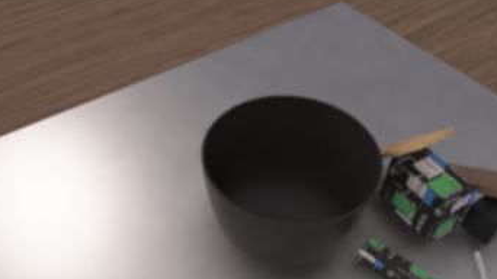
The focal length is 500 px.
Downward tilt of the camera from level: 44 degrees
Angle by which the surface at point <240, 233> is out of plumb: 9 degrees
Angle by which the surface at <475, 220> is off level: 90 degrees
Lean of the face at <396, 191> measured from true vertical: 0 degrees
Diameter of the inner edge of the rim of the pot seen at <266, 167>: 8 inches
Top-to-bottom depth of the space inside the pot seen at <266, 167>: 4 inches
